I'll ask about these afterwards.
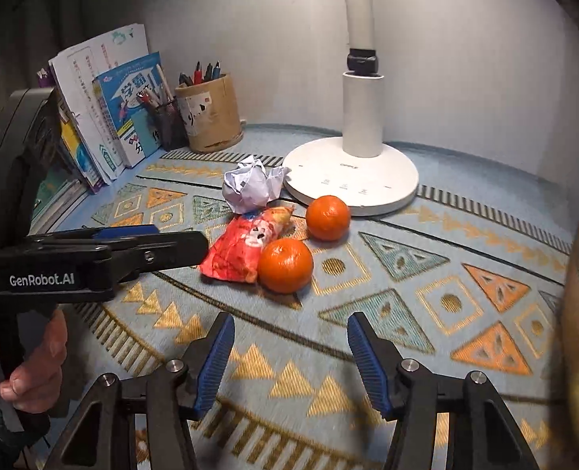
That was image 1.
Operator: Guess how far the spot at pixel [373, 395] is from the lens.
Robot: approx. 6.5 cm
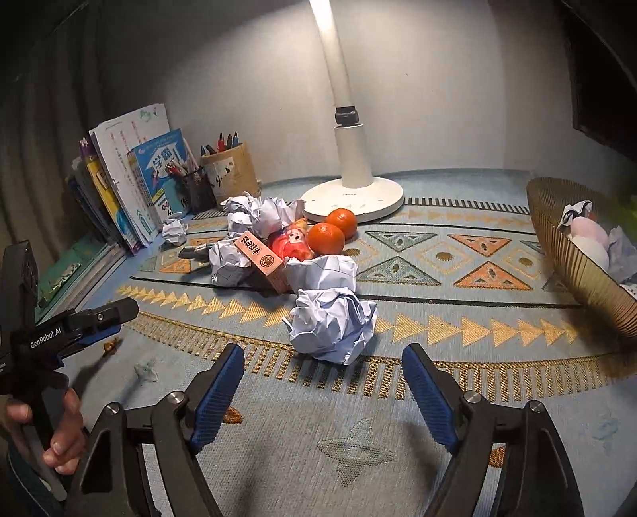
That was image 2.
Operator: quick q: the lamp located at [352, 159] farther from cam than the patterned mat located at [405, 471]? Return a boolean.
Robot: true
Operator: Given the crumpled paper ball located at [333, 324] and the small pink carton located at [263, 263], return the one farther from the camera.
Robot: the small pink carton
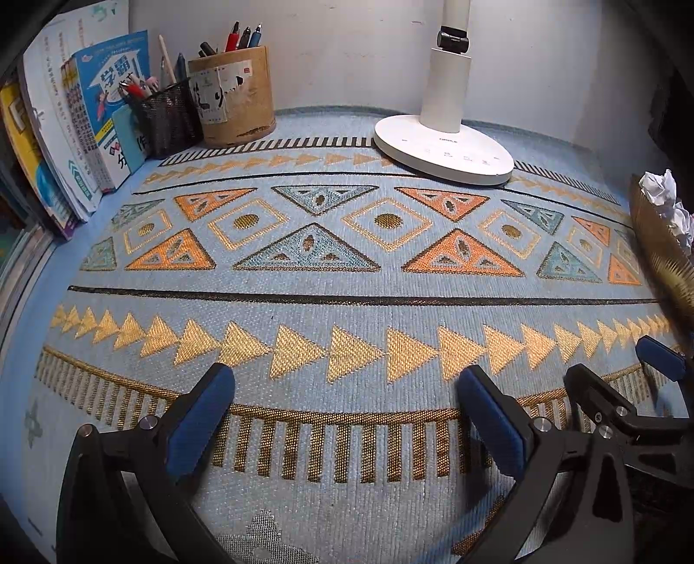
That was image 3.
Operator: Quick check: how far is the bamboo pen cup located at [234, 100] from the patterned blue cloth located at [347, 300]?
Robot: approx. 25.5 cm
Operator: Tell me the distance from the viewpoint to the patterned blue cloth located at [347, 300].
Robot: approx. 13.9 cm
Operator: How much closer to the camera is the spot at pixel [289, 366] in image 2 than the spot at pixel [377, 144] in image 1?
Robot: 9.5 cm
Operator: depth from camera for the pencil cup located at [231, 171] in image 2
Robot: approx. 40.1 cm
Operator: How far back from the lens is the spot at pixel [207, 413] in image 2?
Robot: approx. 7.0 cm
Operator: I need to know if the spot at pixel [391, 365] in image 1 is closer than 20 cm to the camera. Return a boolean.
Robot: true
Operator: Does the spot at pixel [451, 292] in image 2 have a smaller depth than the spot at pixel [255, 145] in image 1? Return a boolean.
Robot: true
